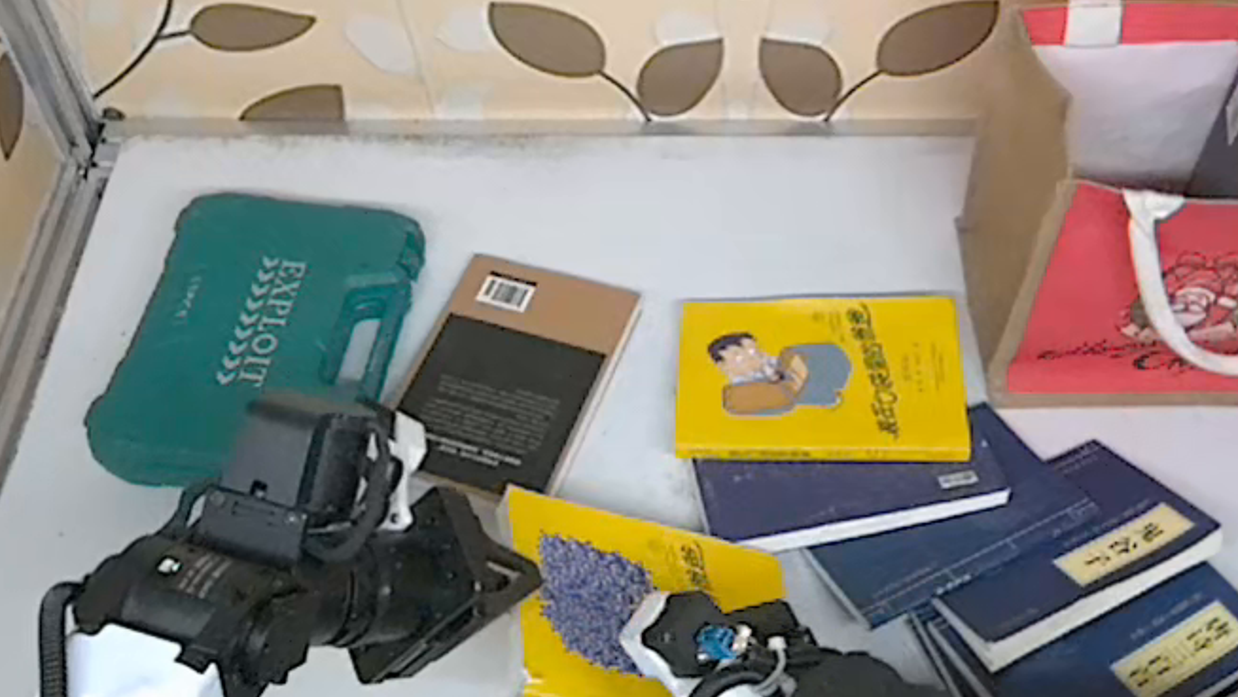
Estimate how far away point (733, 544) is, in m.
0.927
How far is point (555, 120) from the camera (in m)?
1.245
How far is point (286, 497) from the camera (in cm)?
62.6
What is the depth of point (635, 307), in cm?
108.4
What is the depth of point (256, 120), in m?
1.250
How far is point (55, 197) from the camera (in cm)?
124.0
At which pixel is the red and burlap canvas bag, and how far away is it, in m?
(1187, 201), 0.862 m
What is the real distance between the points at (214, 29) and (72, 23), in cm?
12.0
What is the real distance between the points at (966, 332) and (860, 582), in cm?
24.4
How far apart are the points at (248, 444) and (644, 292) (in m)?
0.510
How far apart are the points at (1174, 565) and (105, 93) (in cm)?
95.8
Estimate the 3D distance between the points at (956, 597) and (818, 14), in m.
0.499
